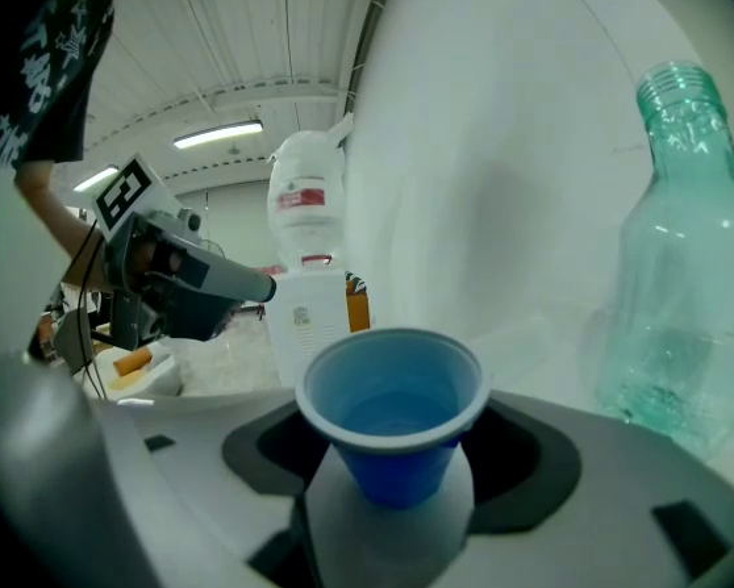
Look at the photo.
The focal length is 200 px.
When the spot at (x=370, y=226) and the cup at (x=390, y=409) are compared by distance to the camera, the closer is the cup at (x=390, y=409).
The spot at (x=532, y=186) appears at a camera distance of 226 mm.
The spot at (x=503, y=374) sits 158 mm from the camera.
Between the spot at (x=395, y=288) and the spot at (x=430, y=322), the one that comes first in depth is the spot at (x=430, y=322).
